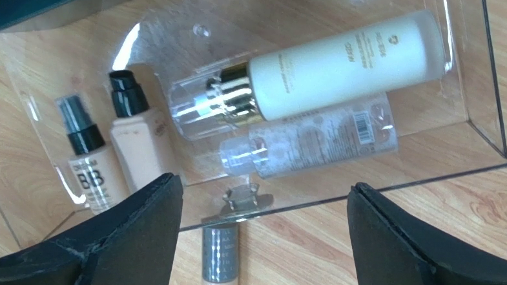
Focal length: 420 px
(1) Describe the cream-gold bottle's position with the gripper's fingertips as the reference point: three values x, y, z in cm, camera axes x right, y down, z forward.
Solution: 3.5, -5.9, 9.7
